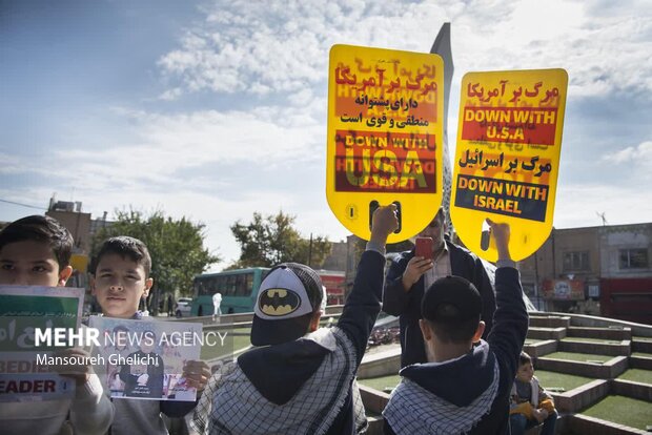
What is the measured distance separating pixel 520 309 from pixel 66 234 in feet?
6.49

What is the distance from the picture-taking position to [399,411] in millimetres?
1747

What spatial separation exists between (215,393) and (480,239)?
183 cm

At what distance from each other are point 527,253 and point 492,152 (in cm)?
69

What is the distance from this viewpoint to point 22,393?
1.62 metres

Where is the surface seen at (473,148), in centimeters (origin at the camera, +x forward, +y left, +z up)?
(300, -96, 45)

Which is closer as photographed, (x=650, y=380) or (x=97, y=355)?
(x=97, y=355)

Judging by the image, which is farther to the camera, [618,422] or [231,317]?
[231,317]

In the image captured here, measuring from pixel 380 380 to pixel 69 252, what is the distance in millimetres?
5721

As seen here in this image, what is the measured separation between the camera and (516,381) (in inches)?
177

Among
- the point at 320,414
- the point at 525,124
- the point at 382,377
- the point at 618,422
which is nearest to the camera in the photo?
the point at 320,414

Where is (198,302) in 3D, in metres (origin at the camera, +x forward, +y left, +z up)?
(26.84, 7.47, -4.95)

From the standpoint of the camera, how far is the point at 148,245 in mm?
31234

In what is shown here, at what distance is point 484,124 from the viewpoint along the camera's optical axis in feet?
9.80

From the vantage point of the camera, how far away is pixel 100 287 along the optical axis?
2068mm

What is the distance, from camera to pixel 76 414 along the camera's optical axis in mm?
1633

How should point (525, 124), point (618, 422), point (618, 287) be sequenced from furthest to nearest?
point (618, 287), point (618, 422), point (525, 124)

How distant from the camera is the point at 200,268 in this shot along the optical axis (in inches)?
1310

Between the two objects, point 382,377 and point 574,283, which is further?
point 574,283

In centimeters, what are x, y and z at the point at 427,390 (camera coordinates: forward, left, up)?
(170, -38, -64)

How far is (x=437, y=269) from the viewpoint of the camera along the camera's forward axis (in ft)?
9.61

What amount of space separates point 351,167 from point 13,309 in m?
1.87

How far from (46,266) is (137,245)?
1.30ft
